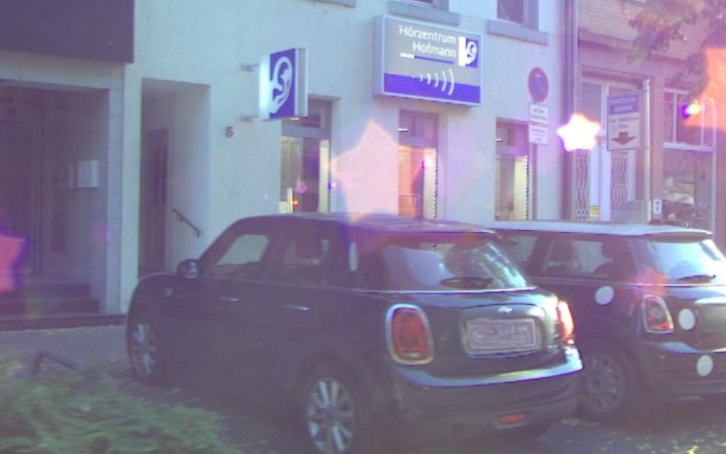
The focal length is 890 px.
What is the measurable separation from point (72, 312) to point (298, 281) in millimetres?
5540

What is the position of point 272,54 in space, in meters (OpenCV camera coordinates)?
(-1.14, -2.06, 11.00)

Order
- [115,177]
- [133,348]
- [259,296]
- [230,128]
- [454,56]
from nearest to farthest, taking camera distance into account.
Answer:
[259,296] < [133,348] < [115,177] < [230,128] < [454,56]

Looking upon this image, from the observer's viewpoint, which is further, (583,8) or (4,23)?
(583,8)

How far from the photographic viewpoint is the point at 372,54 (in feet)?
42.8

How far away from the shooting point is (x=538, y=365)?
18.2 ft

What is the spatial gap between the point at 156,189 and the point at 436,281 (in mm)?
8946

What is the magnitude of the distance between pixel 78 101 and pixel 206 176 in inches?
74.1

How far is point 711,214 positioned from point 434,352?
1581 cm

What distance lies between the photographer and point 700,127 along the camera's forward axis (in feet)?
64.1

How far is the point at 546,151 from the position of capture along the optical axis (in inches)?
625

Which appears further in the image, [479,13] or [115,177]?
[479,13]

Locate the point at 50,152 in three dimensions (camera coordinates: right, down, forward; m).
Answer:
(-4.34, -1.00, 11.81)

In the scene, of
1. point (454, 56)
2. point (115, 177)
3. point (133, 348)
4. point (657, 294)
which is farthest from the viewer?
point (454, 56)

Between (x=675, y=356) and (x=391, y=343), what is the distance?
2.53 metres

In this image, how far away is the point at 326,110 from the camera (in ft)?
42.2

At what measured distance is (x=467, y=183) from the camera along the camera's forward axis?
48.0ft

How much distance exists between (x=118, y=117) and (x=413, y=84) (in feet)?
15.8

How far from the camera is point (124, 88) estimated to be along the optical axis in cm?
1056

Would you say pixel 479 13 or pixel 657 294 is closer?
pixel 657 294

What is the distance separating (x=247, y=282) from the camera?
607cm

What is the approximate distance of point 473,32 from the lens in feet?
46.9

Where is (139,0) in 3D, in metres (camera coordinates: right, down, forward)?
(-2.78, -2.70, 10.69)
